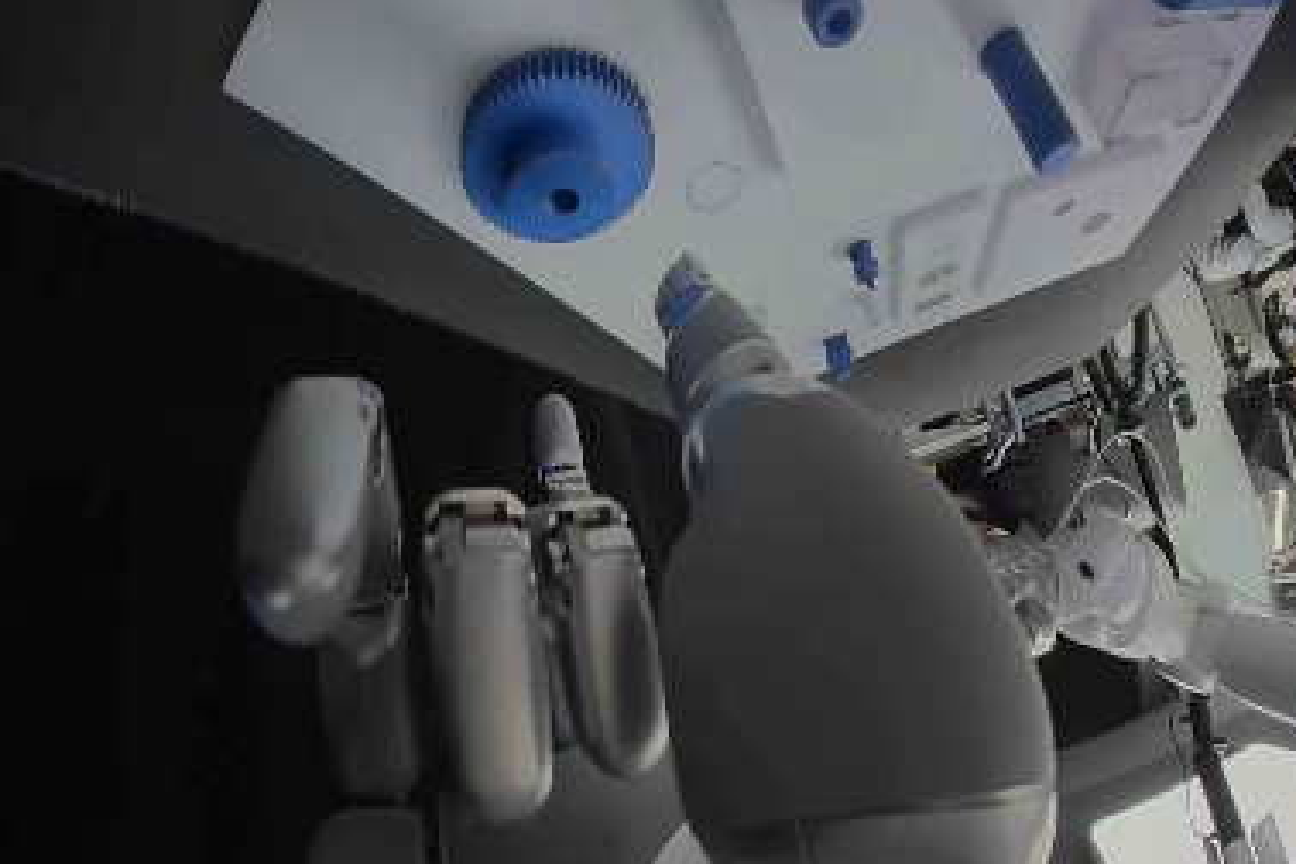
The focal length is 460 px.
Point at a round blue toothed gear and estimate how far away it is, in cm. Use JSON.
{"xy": [557, 145], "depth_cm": 11.1}
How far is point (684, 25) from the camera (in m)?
0.104
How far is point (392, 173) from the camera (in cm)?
11.9
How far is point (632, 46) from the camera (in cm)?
10.7
